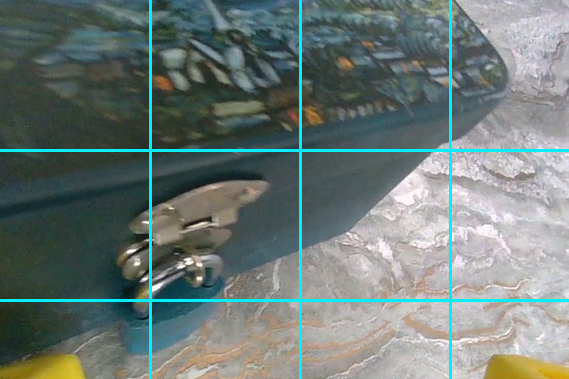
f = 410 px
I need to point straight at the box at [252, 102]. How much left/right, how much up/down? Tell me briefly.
Move 5 mm to the left and 62 mm up to align with the box at [252, 102].

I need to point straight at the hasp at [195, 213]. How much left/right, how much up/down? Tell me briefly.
The move is 14 mm to the left and 46 mm up.

